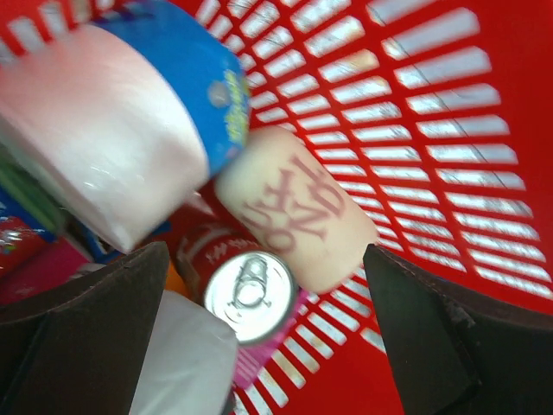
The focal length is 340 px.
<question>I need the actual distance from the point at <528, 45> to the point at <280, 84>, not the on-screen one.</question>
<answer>Roughly 143 mm</answer>
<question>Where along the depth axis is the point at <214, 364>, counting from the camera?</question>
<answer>Roughly 180 mm</answer>
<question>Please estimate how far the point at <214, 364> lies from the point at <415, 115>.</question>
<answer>Roughly 167 mm</answer>
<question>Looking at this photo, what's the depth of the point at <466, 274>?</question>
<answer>Roughly 231 mm</answer>
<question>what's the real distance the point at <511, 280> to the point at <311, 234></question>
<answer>Roughly 125 mm</answer>
